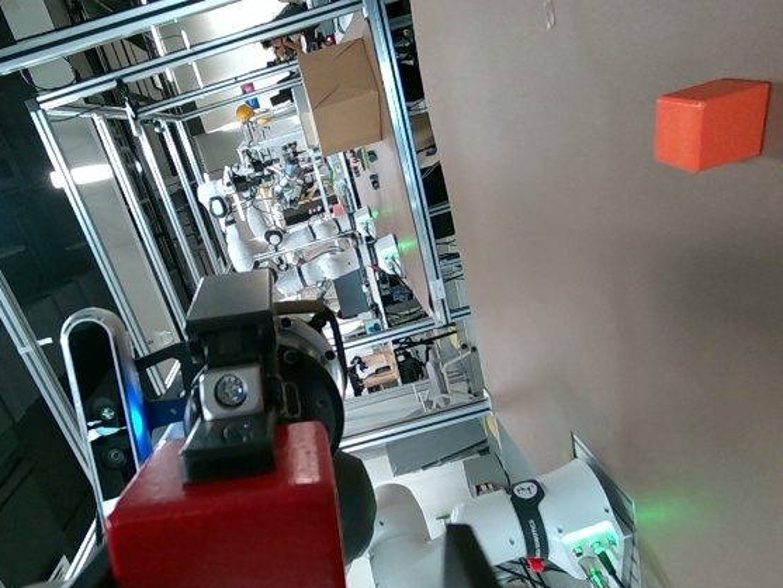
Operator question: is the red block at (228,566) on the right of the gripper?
nope
